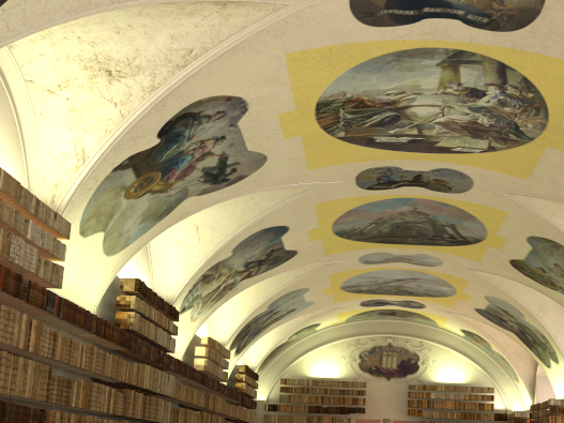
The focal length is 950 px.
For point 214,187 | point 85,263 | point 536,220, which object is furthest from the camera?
point 536,220

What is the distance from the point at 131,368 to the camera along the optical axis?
16950 millimetres

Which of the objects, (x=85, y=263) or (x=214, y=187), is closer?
(x=85, y=263)

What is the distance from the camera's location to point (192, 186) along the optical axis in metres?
16.7

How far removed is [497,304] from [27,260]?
20147 millimetres

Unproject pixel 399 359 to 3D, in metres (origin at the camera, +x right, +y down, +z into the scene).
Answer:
(4.74, 5.96, 37.87)

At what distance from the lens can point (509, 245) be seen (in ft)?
74.3

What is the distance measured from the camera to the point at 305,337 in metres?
38.4

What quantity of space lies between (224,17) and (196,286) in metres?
10.8

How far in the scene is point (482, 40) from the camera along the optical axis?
506 inches

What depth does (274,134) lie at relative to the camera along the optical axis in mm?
16011

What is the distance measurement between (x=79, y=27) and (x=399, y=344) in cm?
2811

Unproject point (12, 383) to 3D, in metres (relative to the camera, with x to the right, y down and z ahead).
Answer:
(-3.16, 2.04, 11.53)

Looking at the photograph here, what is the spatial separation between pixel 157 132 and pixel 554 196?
8.22 meters

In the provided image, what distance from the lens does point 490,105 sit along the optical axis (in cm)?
1499

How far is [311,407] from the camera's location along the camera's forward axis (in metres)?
36.9

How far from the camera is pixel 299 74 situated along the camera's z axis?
13912mm

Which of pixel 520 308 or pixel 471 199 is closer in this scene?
pixel 471 199

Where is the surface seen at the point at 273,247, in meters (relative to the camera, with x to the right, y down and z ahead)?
(-0.20, 0.89, 23.15)

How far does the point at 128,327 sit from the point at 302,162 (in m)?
4.31

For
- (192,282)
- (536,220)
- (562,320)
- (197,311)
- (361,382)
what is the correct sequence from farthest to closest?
(361,382), (562,320), (197,311), (192,282), (536,220)

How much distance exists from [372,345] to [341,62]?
2567 cm

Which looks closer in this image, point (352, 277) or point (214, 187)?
point (214, 187)
